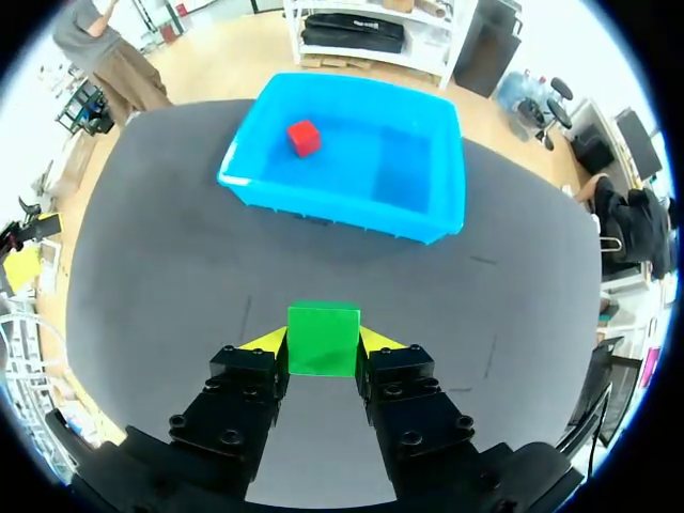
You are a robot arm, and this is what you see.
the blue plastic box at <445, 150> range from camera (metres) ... 0.209
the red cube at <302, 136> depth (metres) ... 0.236
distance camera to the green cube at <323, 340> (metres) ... 0.098
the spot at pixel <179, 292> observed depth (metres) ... 0.235
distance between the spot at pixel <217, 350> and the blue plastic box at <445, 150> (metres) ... 0.344
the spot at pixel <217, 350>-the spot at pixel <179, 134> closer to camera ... spot at pixel <217, 350>
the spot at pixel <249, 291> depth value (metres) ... 0.236
